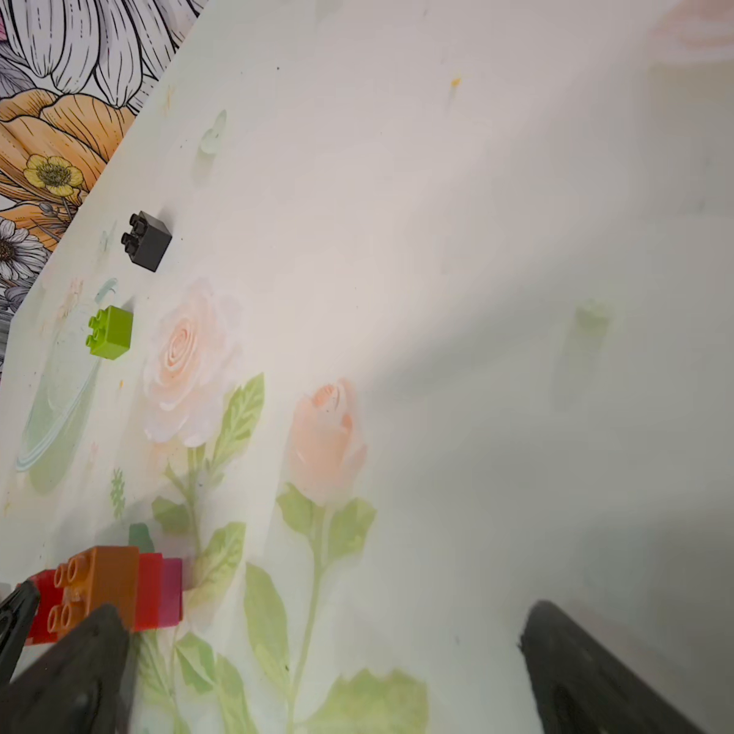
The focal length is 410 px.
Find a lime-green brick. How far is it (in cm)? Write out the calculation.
Position in the image: (111, 325)
Edges: (105, 357), (113, 306)
Apparent size = √((113 - 105)² + (357 - 306)²) = 52 px
Real size ≈ 4.1 cm
Distance = focal length · real size / apparent size = 410 · 4.1 / 52 = 32.3 cm
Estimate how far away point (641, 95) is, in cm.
12.1
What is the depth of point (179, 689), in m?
0.210
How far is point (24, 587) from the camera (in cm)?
19.5
